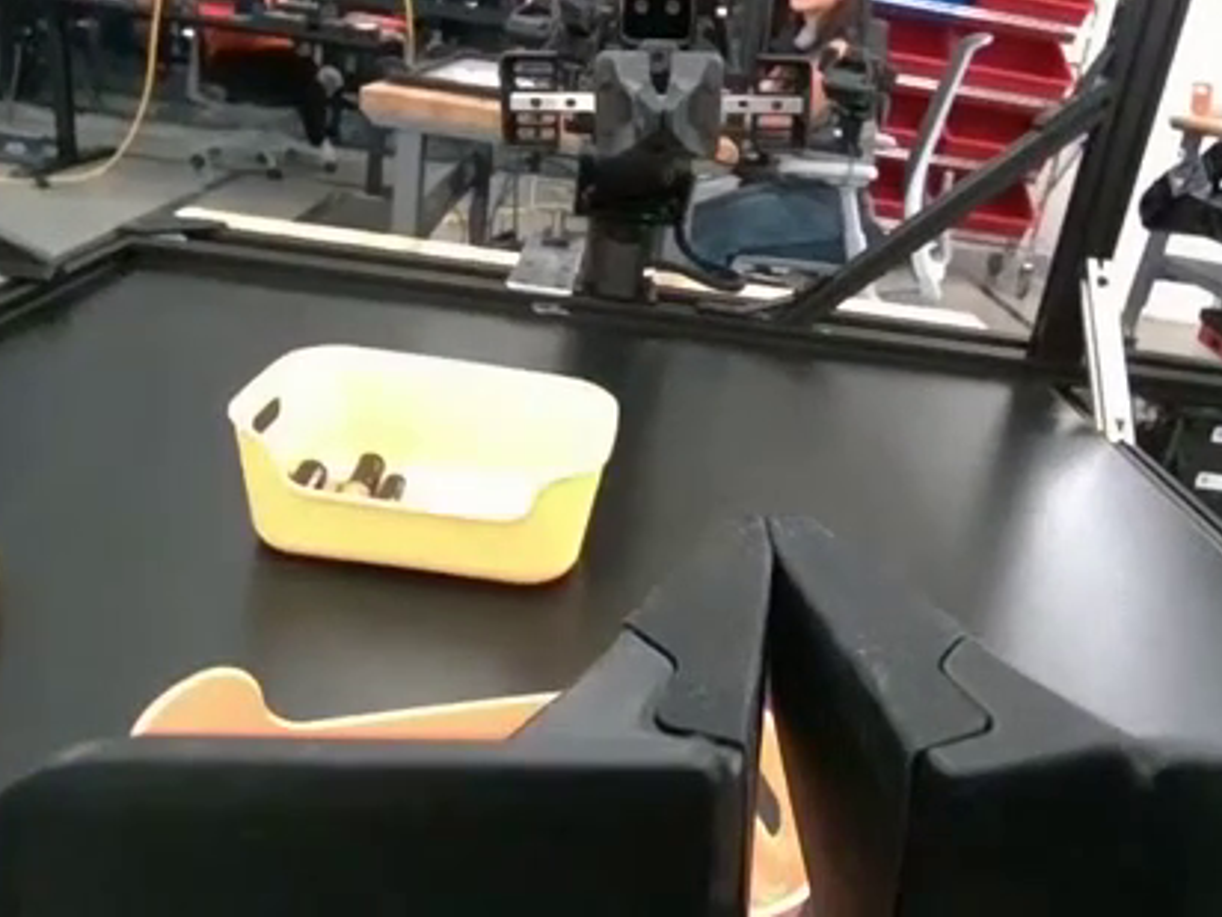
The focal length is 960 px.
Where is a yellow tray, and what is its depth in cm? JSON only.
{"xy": [493, 437], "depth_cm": 48.5}
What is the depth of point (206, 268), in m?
0.740
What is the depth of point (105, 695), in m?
0.326
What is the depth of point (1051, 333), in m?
0.781
